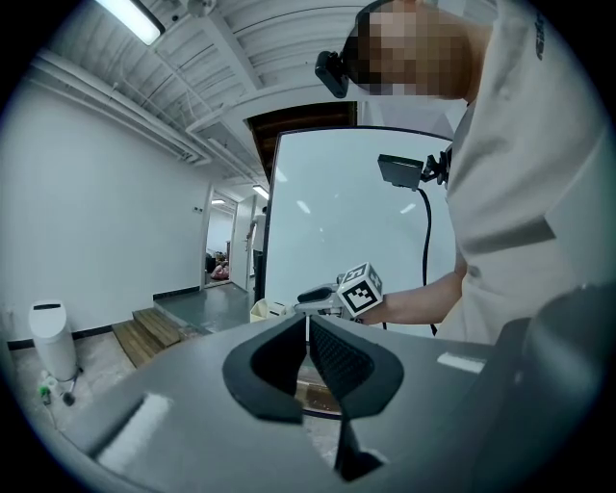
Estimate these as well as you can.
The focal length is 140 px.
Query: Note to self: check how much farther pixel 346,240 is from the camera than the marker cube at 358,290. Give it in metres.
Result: 0.231 m
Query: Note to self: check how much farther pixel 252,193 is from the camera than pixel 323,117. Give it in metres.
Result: 2.136 m
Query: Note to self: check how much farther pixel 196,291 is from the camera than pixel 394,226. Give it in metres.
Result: 1.764 m
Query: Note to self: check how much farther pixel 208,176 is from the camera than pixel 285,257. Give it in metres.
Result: 1.802 m
